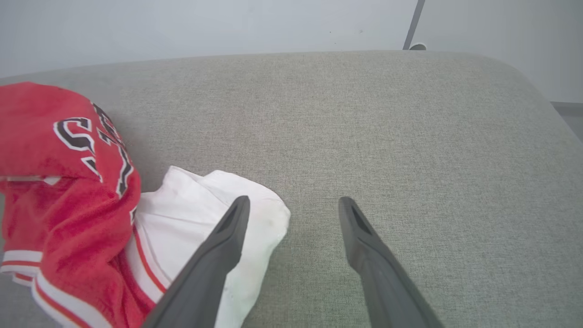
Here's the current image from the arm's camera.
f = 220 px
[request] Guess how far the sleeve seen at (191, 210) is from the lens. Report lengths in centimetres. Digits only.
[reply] 17.7
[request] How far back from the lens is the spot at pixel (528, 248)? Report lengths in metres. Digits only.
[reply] 0.167
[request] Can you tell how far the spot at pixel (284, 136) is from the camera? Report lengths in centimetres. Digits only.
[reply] 23.2
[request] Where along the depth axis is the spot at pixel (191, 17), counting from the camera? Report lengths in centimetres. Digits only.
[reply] 45.3
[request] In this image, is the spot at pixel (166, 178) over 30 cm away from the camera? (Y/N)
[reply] N
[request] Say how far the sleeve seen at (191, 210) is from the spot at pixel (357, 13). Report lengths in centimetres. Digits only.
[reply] 47.8
